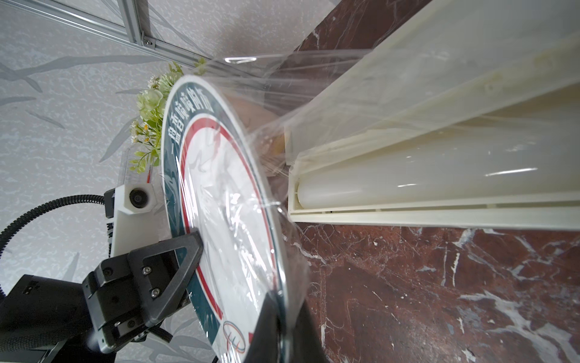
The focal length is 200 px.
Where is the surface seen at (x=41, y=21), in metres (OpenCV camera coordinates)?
(-0.603, -0.377, 0.508)

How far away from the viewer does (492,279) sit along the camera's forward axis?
0.184 metres

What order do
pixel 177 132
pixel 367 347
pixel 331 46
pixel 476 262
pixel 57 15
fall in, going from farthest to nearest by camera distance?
pixel 57 15 > pixel 331 46 > pixel 367 347 > pixel 476 262 > pixel 177 132

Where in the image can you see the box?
(439, 156)

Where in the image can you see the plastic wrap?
[257,94]

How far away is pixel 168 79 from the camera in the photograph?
393 millimetres

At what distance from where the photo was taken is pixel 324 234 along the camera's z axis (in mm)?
384

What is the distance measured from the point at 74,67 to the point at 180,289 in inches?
27.31

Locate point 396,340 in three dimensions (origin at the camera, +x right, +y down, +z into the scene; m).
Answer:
(0.140, 0.181, 0.252)

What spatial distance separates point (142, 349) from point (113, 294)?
66.6 cm

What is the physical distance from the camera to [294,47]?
57.5cm

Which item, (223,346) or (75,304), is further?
(75,304)

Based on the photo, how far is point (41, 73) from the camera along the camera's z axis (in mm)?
512

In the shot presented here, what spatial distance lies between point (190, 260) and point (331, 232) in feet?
0.832

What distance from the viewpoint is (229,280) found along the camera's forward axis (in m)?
0.159

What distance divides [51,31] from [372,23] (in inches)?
30.11

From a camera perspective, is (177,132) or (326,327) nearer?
(177,132)

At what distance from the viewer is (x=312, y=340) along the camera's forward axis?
6.6 centimetres

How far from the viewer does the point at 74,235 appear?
1.798 ft

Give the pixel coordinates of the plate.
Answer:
(220, 201)
